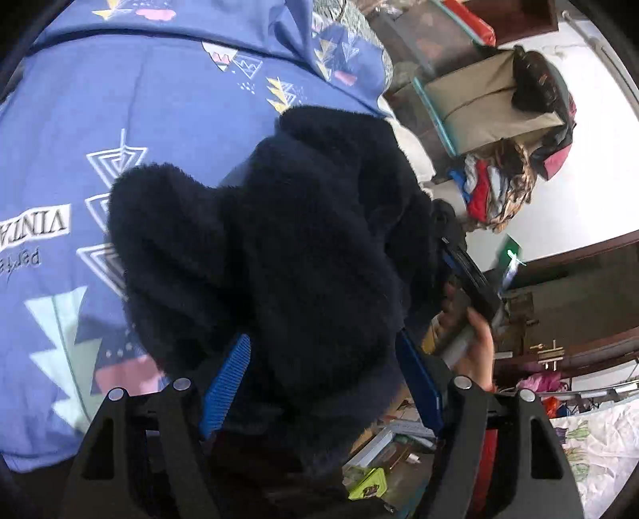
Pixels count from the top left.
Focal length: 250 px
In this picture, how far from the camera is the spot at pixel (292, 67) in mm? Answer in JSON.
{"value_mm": 413}

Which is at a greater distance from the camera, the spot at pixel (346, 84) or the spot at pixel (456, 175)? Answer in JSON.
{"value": "spot at pixel (456, 175)"}

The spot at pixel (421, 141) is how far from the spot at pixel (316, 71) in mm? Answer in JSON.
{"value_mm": 476}

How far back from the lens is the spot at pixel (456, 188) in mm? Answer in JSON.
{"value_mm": 703}

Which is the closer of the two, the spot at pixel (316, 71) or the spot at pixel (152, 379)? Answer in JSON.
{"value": "spot at pixel (152, 379)"}

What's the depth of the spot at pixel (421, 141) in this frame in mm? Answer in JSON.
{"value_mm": 750}

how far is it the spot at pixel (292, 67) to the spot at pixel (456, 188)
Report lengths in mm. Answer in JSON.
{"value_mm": 624}

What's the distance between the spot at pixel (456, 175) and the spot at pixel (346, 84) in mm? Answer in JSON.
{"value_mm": 470}

